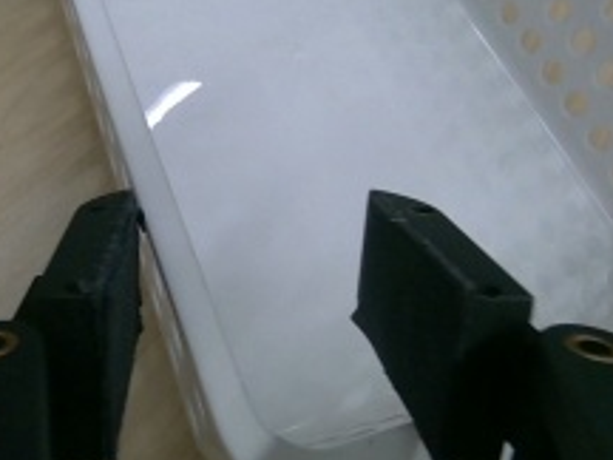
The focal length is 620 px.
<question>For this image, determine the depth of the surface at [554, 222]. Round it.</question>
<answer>About 23 centimetres from the camera.</answer>
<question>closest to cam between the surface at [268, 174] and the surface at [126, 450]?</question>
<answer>The surface at [126, 450] is the nearer one.</answer>
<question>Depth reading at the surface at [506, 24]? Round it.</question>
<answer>I'd say 25 centimetres.</answer>
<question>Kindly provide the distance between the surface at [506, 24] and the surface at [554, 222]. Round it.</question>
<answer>Approximately 8 centimetres.</answer>
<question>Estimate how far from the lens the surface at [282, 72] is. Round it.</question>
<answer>Somewhere near 22 centimetres.</answer>
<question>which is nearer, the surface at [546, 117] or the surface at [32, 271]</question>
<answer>The surface at [32, 271] is nearer the lens.</answer>
